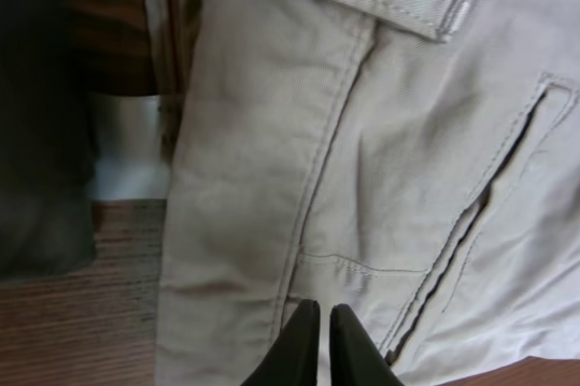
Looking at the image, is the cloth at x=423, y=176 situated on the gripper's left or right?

right

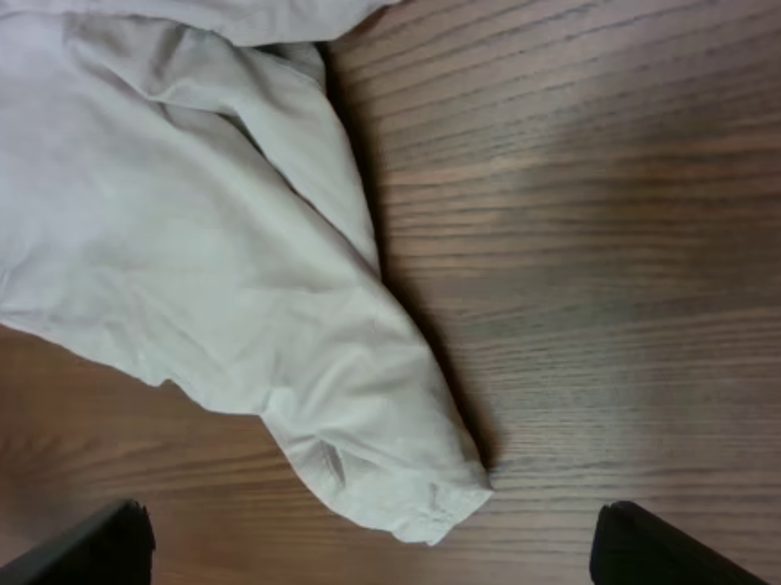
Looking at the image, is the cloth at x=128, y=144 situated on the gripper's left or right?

left

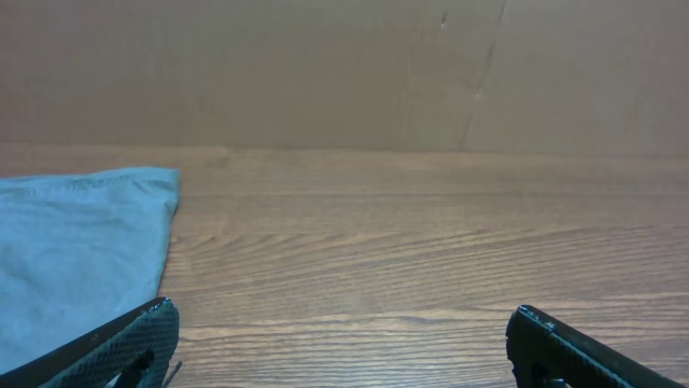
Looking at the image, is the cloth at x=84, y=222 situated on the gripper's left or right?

left

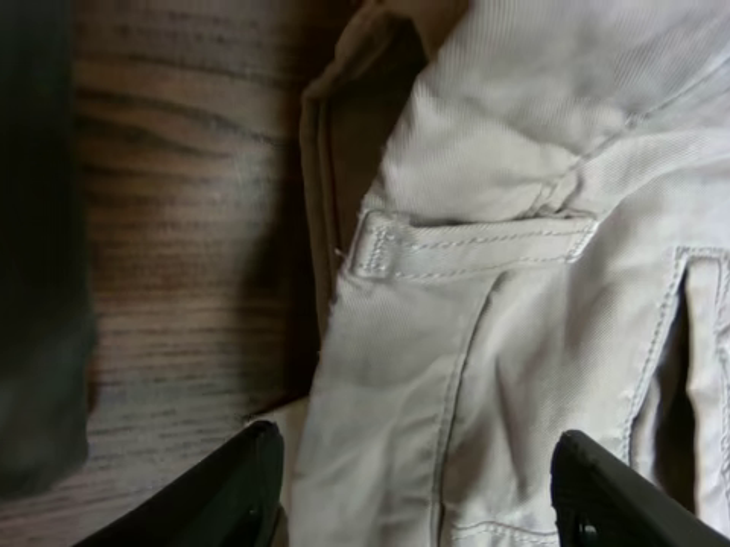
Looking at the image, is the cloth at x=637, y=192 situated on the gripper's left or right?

right

